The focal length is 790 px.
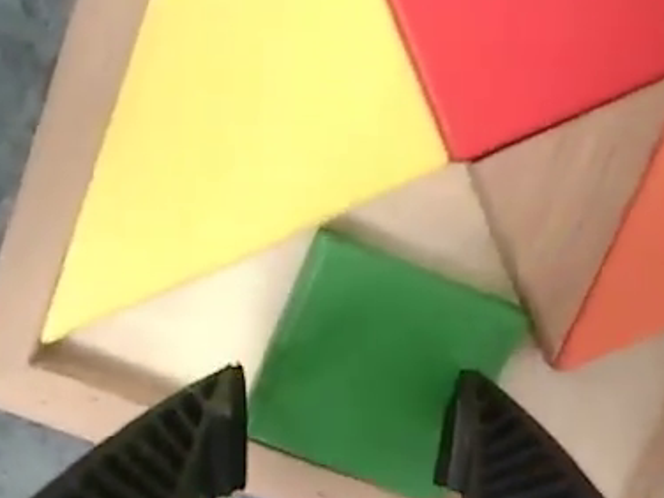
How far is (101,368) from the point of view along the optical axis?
0.13m

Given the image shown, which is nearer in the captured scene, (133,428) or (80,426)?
(133,428)

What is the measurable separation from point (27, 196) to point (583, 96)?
8.3 cm

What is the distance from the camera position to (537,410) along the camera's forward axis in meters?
0.14

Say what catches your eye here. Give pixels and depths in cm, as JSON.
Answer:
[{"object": "green square", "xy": [371, 362], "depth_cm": 12.4}, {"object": "yellow triangle", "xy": [258, 90], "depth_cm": 11.6}, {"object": "bare-wood triangle", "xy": [565, 214], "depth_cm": 12.0}, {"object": "square wooden tray", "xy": [29, 355], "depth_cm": 12.5}]

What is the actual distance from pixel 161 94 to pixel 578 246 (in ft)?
0.22

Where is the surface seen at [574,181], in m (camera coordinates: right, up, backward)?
(0.036, 0.010, -0.119)

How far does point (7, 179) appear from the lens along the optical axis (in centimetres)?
12.7

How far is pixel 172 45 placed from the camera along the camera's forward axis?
11.4 centimetres

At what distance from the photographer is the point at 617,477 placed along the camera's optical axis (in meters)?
0.14

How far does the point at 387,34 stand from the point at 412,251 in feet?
0.11

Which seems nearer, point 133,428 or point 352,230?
point 133,428

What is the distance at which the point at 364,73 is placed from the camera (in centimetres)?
11.5

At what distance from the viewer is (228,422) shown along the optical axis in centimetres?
10.9

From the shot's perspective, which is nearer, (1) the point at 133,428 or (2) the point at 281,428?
(1) the point at 133,428

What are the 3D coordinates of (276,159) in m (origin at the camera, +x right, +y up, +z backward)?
(-0.008, 0.013, -0.118)

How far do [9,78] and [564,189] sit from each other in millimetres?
86

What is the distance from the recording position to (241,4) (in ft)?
0.37
